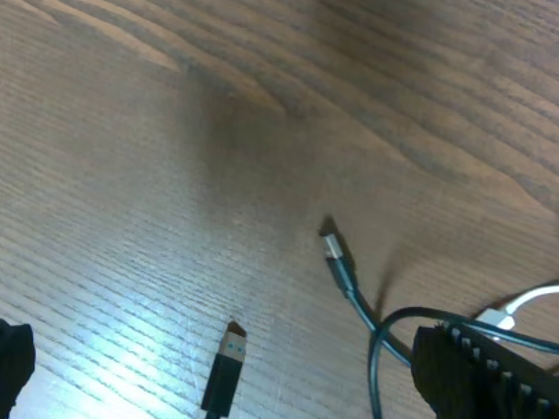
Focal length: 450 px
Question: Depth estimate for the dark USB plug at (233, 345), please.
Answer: ~24.1cm.

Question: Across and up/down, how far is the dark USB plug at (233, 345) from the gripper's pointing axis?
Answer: Right: 0.4cm, then down: 10.9cm.

